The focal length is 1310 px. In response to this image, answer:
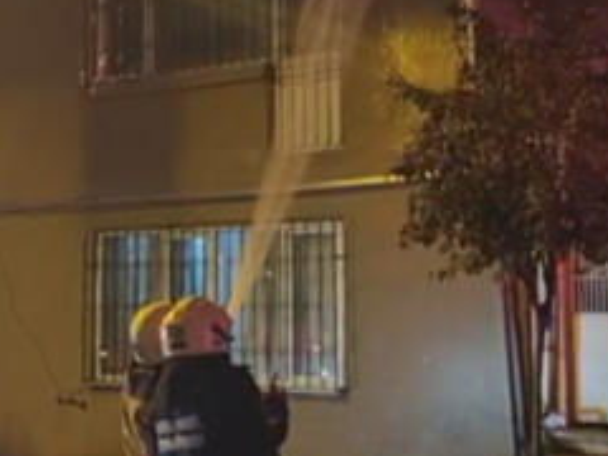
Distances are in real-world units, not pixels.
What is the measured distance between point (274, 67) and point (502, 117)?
4.02m

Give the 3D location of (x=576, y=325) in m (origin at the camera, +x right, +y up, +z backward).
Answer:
(2.19, -0.78, -10.69)

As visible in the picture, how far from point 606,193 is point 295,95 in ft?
13.4

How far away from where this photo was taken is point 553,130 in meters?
7.87

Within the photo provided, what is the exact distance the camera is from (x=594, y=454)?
9.96 metres

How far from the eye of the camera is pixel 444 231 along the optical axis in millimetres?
8210

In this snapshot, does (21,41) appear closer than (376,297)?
No

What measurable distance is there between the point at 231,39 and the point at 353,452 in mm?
3910

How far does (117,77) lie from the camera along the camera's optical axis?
12.6 m

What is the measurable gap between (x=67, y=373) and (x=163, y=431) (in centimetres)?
730

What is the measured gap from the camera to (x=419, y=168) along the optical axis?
829 cm

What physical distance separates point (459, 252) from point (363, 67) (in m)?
2.84

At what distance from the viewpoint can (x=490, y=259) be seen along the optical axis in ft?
26.6

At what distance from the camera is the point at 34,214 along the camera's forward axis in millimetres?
12967

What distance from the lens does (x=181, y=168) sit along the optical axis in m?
12.1

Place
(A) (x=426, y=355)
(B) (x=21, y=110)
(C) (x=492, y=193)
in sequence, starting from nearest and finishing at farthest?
1. (C) (x=492, y=193)
2. (A) (x=426, y=355)
3. (B) (x=21, y=110)

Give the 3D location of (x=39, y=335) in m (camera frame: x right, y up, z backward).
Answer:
(-2.61, -1.06, -12.80)

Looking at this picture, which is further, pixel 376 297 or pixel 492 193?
pixel 376 297

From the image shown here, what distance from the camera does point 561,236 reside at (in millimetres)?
7910

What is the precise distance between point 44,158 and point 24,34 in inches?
52.1

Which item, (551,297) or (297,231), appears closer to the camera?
(551,297)

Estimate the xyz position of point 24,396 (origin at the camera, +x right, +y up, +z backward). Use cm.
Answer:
(-277, -166, -1282)

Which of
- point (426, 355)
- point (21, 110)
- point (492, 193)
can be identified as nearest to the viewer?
point (492, 193)
